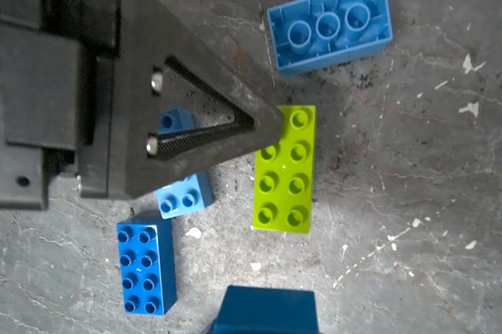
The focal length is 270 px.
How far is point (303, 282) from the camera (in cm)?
19.5
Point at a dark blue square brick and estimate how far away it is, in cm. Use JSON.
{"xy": [265, 323], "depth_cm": 8.5}
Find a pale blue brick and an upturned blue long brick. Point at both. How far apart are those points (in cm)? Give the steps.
Pale blue brick: pixel (185, 197), depth: about 17.7 cm
Upturned blue long brick: pixel (331, 26), depth: about 15.3 cm
Offset across the image: about 12.9 cm
Depth offset = 17.7 - 15.3 = 2.4 cm
Straight-line distance = sqrt(offset across the image^2 + depth offset^2) = sqrt(12.9^2 + 2.4^2) = 13.1 cm
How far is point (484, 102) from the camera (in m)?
0.16
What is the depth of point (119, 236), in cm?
18.8
